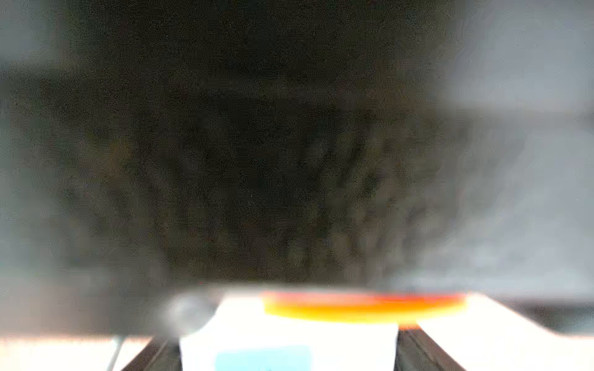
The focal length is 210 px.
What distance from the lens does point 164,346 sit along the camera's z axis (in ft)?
0.22
